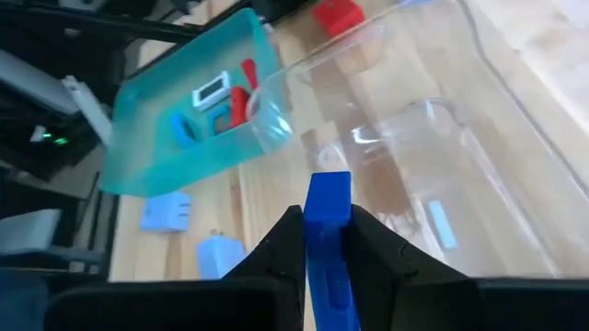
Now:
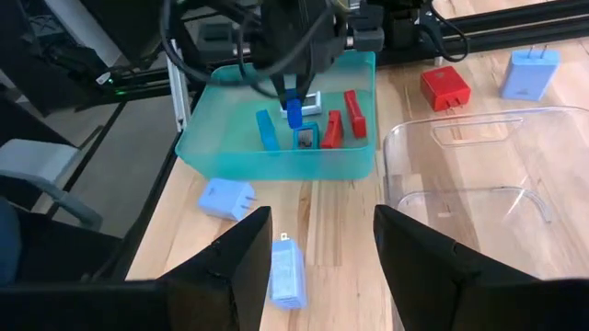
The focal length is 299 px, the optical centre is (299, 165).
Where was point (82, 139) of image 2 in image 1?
[87, 189]
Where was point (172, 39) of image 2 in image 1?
[68, 76]
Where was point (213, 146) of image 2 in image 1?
[145, 165]
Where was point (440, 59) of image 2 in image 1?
out of view
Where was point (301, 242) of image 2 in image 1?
[239, 232]
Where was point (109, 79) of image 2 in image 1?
[43, 134]
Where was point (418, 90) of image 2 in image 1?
[318, 29]
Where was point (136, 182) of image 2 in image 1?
hidden
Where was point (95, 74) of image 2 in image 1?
[27, 135]
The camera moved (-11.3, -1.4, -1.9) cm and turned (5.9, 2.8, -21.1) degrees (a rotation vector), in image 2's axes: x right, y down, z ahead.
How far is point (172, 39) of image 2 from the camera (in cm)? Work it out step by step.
Match in image 1: (68, 76)
Lens distortion: small
With the camera's turn undone = (68, 76) rotated by (-5.9, -2.8, 21.1) degrees = (96, 27)
Shift in x = 96 - 172 = -76 px
Pixels from centre = 96 - 299 = -203 px
Depth = (focal length × move right - pixels from centre × move ahead) / shift = (299 × (-11.3) - (-203) × (-1.9)) / (-76) = (-3378.7 - 385.7) / (-76) = -3764.4 / (-76) = 49.5 cm
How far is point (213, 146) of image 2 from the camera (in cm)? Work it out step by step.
Match in image 1: (145, 165)
Lens distortion: small
With the camera's turn undone = (145, 165) rotated by (-5.9, -2.8, 21.1) degrees = (132, 136)
Shift in x = 132 - 213 = -81 px
Pixels from centre = 132 - 299 = -167 px
Depth = (focal length × move right - pixels from centre × move ahead) / shift = (299 × (-11.3) - (-167) × (-1.9)) / (-81) = (-3378.7 - 317.3) / (-81) = -3696 / (-81) = 45.6 cm
